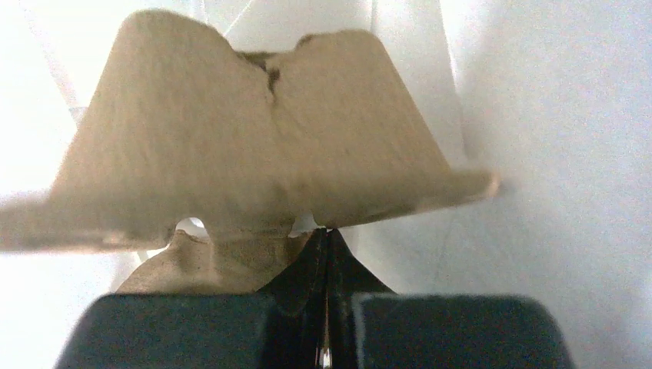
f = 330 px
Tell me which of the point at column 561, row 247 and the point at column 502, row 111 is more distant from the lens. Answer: the point at column 561, row 247
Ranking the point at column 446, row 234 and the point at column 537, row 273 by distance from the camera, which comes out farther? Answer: the point at column 537, row 273
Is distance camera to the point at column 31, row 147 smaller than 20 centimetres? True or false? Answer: true
